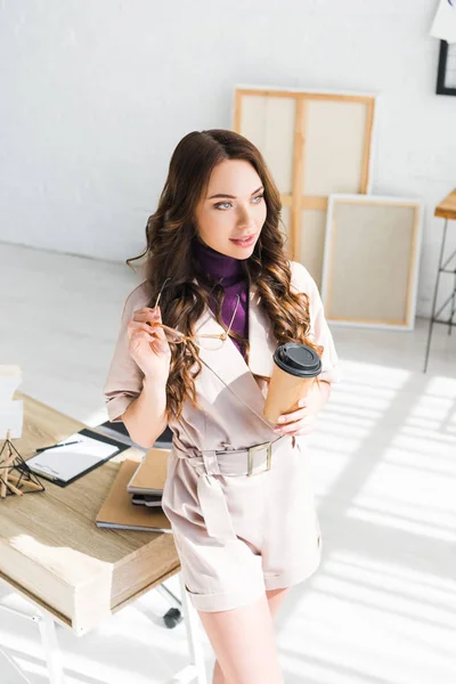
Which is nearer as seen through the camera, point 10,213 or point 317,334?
point 317,334

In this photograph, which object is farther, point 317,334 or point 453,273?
point 453,273

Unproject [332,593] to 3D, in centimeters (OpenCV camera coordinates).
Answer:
(36, 87, 296)

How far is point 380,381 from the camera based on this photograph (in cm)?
453

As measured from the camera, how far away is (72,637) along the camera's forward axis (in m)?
2.71

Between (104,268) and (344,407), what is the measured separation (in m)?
2.59

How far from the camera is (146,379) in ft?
5.78

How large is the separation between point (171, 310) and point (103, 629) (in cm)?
137

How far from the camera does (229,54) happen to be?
5.42 m

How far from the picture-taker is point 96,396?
434 cm

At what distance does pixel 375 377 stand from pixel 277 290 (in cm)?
273

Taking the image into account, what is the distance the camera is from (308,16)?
16.8 feet

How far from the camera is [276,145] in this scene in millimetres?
5262

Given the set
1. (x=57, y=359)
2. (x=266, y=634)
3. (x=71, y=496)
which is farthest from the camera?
(x=57, y=359)

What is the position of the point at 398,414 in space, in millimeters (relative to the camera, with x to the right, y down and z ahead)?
(831, 353, 4188)

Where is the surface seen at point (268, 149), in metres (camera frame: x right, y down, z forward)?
(0.25, -1.18, 5.28)

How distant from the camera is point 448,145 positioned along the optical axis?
196 inches

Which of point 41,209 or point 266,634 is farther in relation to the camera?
point 41,209

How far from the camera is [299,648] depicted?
270cm

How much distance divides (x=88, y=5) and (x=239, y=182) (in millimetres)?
4574

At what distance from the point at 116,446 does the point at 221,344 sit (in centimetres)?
80

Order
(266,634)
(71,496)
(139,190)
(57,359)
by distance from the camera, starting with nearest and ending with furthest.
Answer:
(266,634), (71,496), (57,359), (139,190)

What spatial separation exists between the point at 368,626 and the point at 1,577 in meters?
1.27
